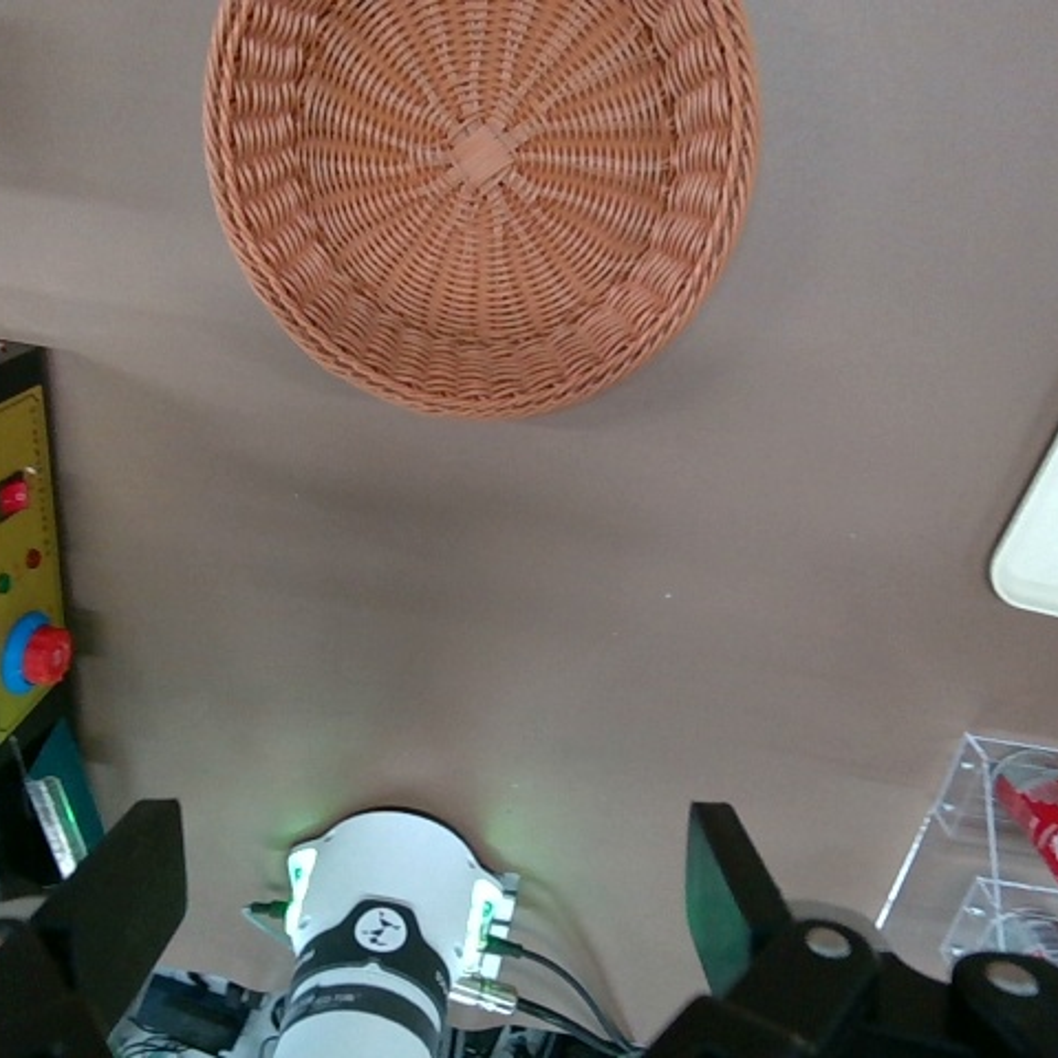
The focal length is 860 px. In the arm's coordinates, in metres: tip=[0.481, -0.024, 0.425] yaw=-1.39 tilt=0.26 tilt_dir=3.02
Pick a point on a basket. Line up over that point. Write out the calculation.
Basket: pixel (481, 188)
Spot straight below the gripper: (531, 369)
Error right in the picture ≈ -0.030 m
Error up in the picture ≈ 0.101 m
Picture right, in the arm's axes = (cos(yaw), sin(yaw)) = (cos(-1.39), sin(-1.39)) = (0.180, -0.984)
Picture up, in the arm's axes = (-sin(yaw), cos(yaw)) = (0.984, 0.180)
Move = error right × picture right + error up × picture up = -0.030 × (0.180, -0.984) + 0.101 × (0.984, 0.180) = (0.094, 0.048) m
Target = tip + move = (0.481, -0.024) + (0.094, 0.048) = (0.575, 0.024) m
Distance to move = √(0.094² + 0.048²) = 0.106 m
Lined up to begin with (within 0.02 m)? 0.106 ≥ 0.02, so no
